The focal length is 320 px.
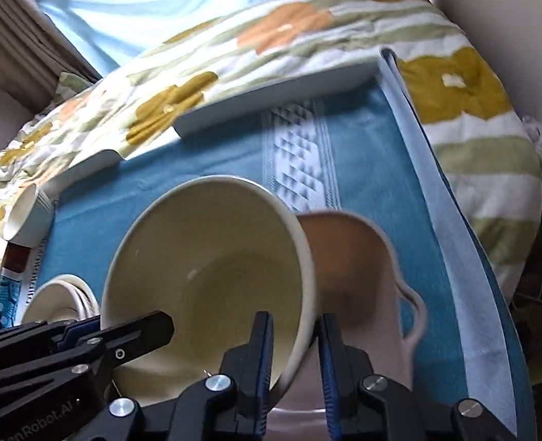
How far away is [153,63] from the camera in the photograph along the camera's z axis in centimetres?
97.7

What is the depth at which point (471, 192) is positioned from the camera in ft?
1.331

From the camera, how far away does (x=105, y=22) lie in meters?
1.168

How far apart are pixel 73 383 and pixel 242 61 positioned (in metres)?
0.846

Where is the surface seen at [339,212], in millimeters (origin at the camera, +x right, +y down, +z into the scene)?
(40, -5, 185)

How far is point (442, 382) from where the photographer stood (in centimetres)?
16.5

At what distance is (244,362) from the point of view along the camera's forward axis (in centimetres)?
8.4

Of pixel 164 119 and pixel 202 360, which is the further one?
pixel 164 119

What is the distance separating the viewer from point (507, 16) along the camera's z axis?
1.535ft

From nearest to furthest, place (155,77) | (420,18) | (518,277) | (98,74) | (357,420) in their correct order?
(357,420), (518,277), (420,18), (155,77), (98,74)

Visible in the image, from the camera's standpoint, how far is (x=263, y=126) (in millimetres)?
344

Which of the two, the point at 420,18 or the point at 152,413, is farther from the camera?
the point at 420,18

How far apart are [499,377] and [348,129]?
0.837 ft

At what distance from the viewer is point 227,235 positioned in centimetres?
15.6

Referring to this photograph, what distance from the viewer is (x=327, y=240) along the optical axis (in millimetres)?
193

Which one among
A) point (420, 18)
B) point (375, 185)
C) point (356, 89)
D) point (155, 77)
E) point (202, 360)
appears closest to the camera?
point (202, 360)

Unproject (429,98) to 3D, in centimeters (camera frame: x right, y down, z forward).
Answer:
(29.1, -23.6, 50.6)

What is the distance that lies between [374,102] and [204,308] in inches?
10.25

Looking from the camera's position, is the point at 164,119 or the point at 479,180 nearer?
the point at 479,180

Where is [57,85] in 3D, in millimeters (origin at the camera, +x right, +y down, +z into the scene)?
(-1173, -755, 1311)

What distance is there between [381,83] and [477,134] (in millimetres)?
263

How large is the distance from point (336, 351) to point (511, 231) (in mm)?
446

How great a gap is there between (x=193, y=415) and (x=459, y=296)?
19.5cm
